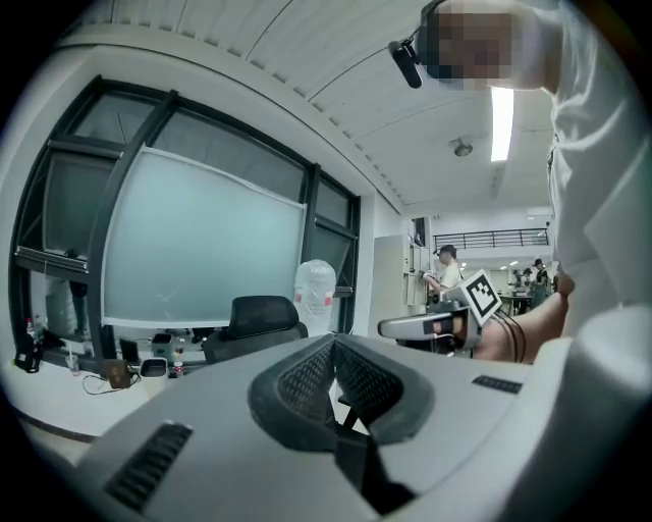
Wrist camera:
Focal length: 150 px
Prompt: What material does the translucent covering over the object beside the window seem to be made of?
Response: It seems to be made of thin plastic.

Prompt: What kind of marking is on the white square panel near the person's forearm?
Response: A black-and-white fiducial marker pattern

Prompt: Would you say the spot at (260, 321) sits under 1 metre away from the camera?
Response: Yes.

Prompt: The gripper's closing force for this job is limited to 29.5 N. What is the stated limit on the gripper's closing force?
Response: 29.5 N

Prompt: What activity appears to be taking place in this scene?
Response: A person appears to be operating or demonstrating a hand-held gripper device in an indoor workspace.

